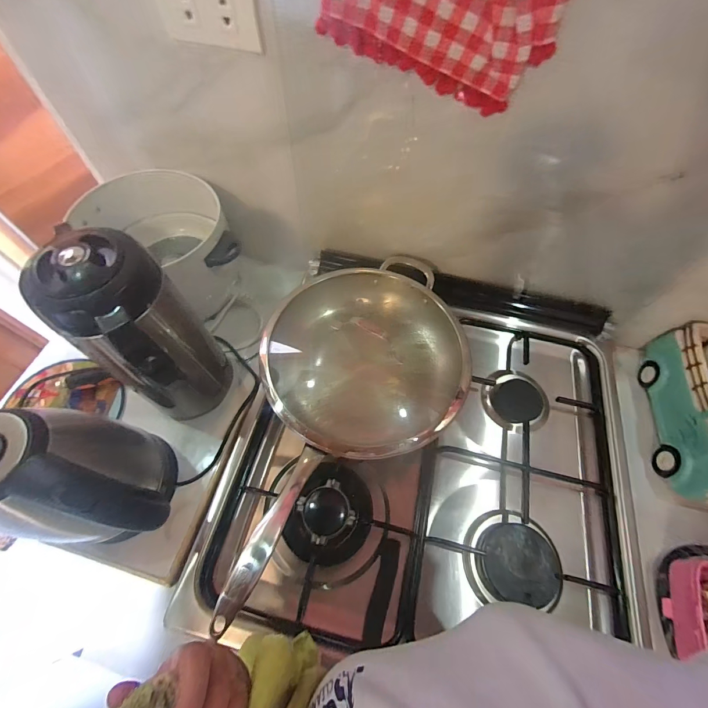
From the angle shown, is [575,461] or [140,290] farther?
[575,461]

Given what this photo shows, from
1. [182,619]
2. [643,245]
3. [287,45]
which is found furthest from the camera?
[643,245]

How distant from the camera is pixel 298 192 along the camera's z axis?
55.5 centimetres

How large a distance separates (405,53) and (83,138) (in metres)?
0.57

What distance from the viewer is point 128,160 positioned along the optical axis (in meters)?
0.62

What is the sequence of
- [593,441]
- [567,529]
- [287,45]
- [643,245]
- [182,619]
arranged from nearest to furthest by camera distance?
[287,45], [182,619], [567,529], [593,441], [643,245]

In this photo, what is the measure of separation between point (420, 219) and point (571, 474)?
52.2 cm

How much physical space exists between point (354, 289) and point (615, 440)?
0.49 m

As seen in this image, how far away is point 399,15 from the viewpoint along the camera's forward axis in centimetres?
32.7

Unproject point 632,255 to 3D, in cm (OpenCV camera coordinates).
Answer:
(54.5, -19.3, 66.0)

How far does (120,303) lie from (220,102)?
325mm

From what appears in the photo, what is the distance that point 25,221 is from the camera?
1.21 metres

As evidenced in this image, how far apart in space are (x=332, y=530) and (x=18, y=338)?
5.505ft

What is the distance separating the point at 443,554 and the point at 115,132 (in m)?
0.86

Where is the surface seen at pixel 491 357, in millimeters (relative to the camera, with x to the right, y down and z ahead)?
(258, 6, 634)

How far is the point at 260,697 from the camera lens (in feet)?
0.79

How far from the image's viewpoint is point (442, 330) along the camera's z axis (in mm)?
558

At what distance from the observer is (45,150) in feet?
3.81

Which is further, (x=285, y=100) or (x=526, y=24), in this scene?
(x=285, y=100)

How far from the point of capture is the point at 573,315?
63.0cm

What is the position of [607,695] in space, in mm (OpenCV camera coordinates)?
(118, 159, 157)

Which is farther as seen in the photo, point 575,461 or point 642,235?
point 642,235

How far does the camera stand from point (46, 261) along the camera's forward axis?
0.32 meters
